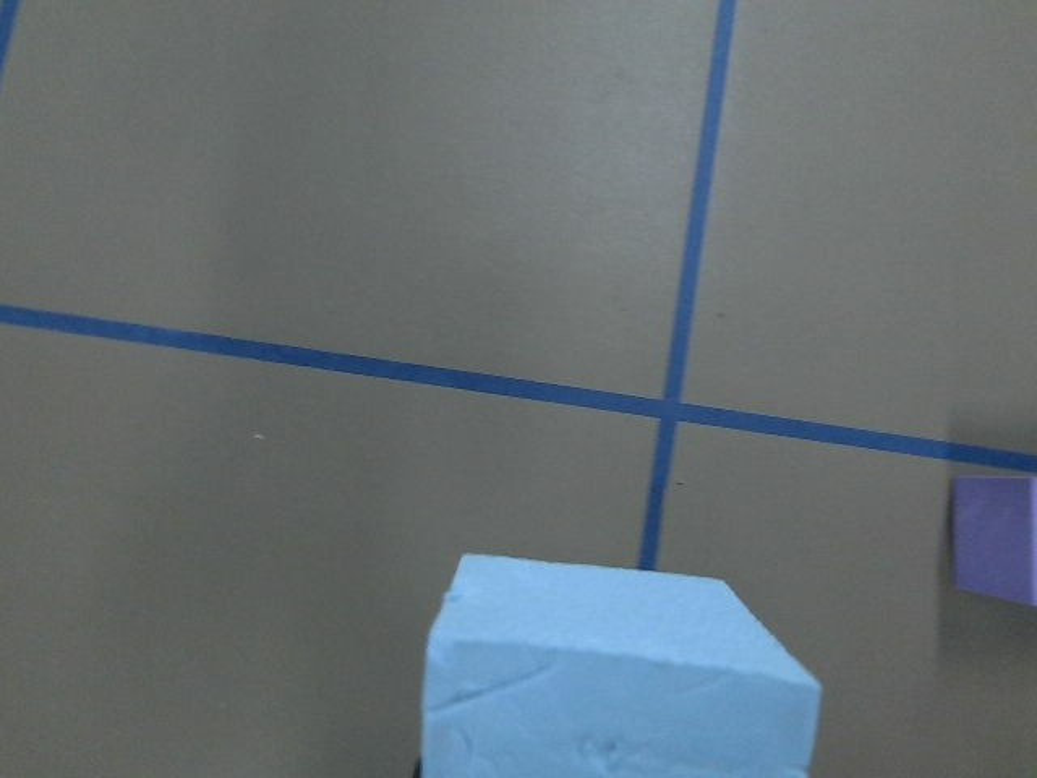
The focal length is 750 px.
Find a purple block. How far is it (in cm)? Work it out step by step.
Location: (995, 509)
Endpoints: (995, 477), (995, 595)
Apparent span = 595 - 477 = 118 px
Physical span ~ 5.9 cm
Distance from the camera = focal length * physical span / apparent span = 750 * 5.9 / 118 = 37.5 cm
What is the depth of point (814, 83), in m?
0.434
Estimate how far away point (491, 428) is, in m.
0.399
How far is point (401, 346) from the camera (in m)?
0.400
